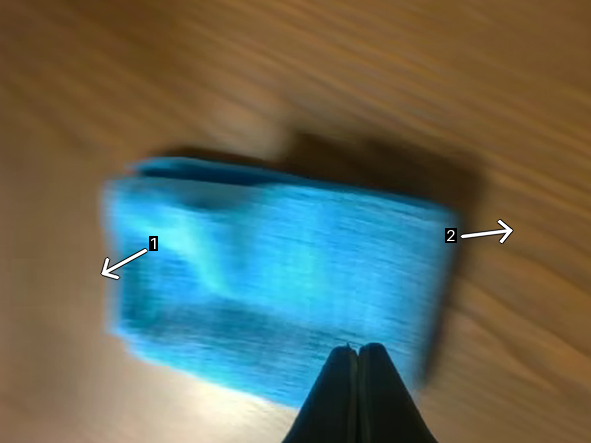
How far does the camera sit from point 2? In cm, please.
20.4 cm
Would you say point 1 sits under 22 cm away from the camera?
no
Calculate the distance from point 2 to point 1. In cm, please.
22.5 cm
